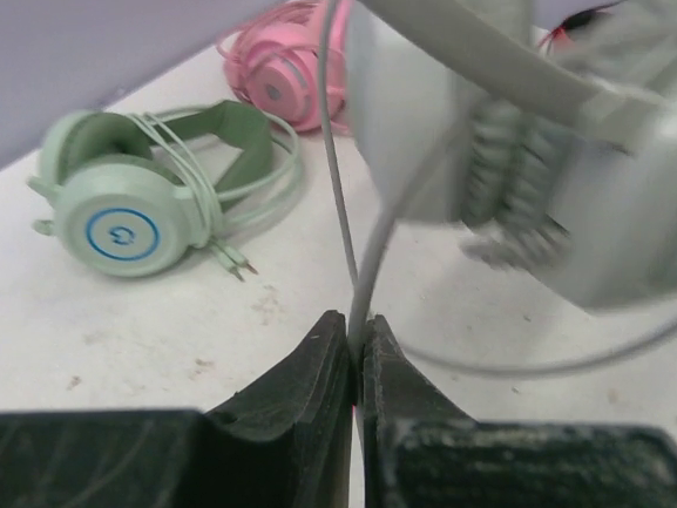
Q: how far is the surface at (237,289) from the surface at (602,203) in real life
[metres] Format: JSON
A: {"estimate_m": 0.349}
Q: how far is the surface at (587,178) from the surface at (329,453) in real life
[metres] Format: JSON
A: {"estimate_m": 0.084}
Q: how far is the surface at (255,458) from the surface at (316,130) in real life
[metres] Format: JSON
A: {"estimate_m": 0.528}
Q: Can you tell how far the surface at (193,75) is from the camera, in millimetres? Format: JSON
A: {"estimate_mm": 638}
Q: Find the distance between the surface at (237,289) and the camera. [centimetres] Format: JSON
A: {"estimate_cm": 42.9}
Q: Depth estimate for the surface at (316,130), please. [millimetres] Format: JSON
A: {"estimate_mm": 550}
